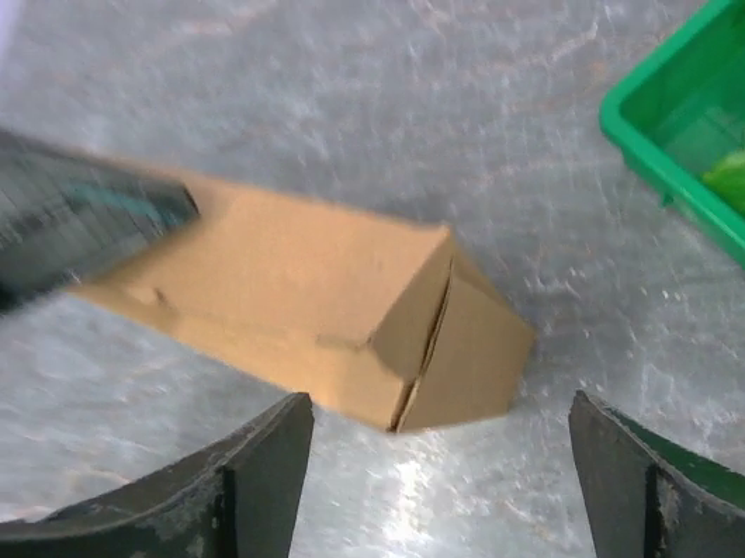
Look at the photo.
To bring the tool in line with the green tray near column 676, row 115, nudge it right.
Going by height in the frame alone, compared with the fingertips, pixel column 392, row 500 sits lower.
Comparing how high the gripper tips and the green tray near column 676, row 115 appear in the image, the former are lower.
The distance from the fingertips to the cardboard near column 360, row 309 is 0.050 metres.
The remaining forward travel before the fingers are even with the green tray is 0.264 metres.
